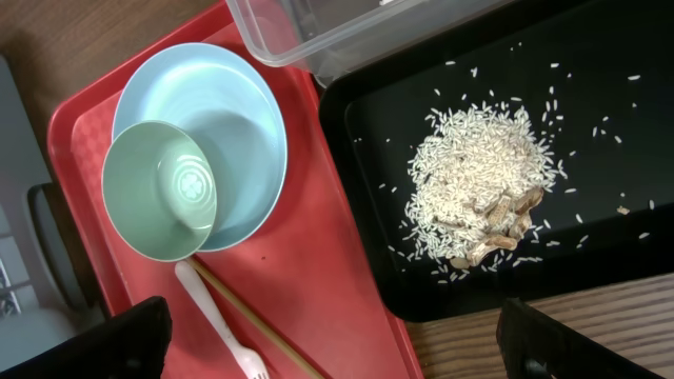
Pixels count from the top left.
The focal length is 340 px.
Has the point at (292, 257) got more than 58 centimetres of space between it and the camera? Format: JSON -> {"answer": false}
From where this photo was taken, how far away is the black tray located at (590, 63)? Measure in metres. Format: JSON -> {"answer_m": 0.231}
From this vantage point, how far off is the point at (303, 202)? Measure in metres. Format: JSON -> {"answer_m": 0.303}
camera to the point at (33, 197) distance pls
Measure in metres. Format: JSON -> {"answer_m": 0.372}
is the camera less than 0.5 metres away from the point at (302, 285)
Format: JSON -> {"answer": true}
